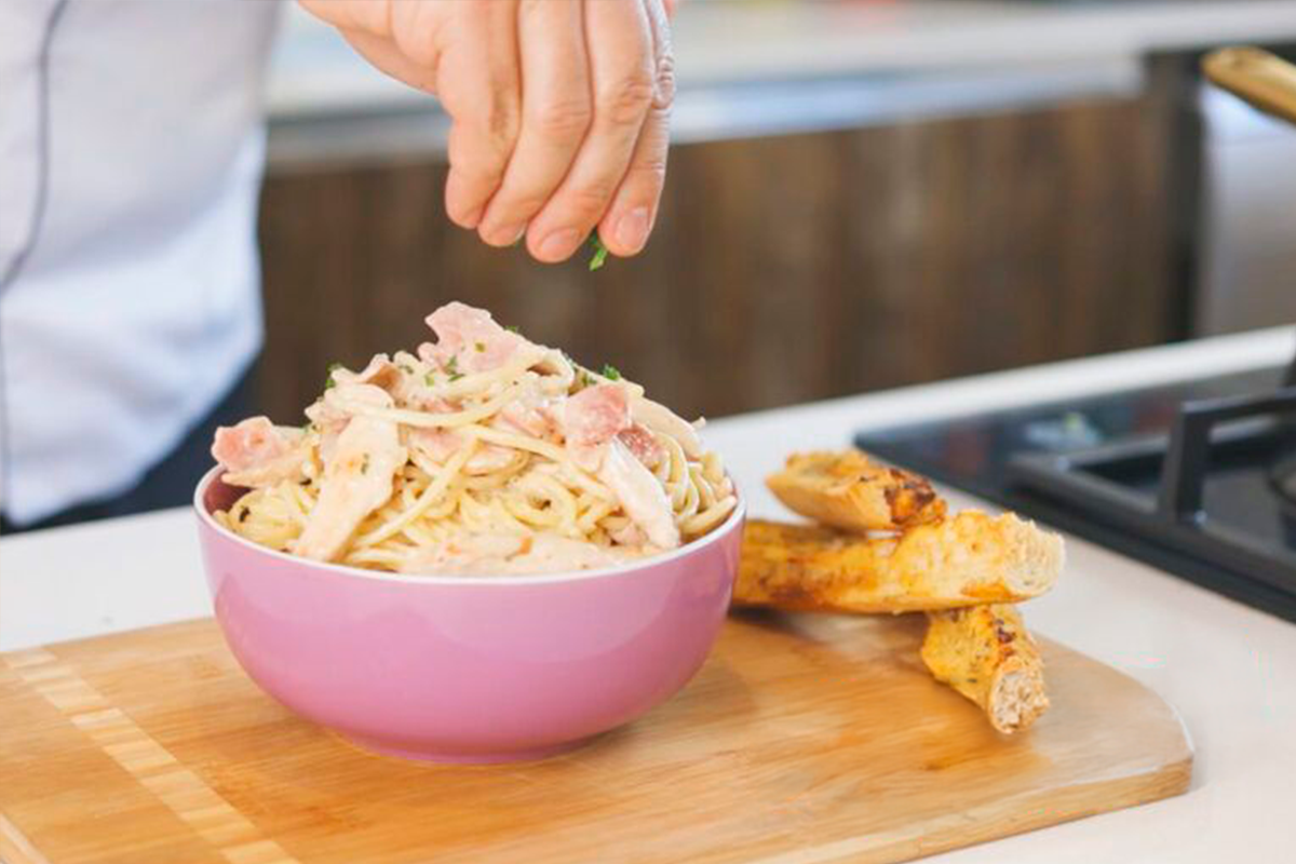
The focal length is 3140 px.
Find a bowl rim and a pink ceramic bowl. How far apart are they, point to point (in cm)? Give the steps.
Bowl rim: at (461, 578), depth ≈ 92.7 cm
Pink ceramic bowl: at (467, 644), depth ≈ 93.2 cm
Gap in the image plane ≈ 2.0 cm
Depth gap = 93.2 − 92.7 = 0.5 cm
Straight-line distance = √(gap in the image plane² + depth gap²) = √(2.0² + 0.5²) = 2.1 cm
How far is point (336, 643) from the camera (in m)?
0.940
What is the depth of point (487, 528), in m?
0.958
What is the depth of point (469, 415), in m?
0.974
